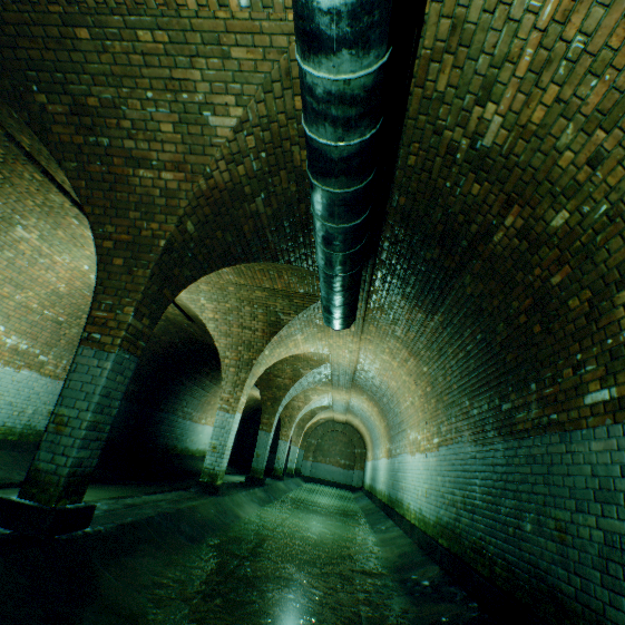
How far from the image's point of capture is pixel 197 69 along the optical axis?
3.41 m

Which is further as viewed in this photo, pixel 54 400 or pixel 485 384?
pixel 54 400

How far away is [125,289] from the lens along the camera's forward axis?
4134mm

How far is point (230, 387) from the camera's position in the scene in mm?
8677

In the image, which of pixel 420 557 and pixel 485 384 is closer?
pixel 485 384

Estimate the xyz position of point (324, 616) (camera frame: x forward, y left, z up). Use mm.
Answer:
(3895, -136, -3469)

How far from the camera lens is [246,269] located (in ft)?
23.2

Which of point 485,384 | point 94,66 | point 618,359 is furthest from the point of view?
point 485,384

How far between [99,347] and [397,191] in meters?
3.91

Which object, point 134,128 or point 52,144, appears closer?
point 134,128

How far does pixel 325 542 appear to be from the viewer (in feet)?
25.5

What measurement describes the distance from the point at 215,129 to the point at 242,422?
25.2 metres

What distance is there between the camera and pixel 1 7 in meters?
3.33

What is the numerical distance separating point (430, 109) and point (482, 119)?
48 cm

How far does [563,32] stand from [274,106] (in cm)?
233

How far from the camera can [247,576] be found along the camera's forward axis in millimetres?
4637

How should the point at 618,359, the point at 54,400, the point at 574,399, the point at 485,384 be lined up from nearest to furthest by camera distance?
the point at 618,359, the point at 574,399, the point at 485,384, the point at 54,400

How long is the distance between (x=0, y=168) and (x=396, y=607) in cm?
817

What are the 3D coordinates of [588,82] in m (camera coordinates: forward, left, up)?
(2.47, -1.83, 1.52)

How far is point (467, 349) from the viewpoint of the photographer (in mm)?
5515

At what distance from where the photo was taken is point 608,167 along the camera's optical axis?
102 inches

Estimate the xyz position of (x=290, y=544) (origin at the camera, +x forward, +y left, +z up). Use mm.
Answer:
(6883, 451, -4632)

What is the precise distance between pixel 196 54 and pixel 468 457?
6.10 m
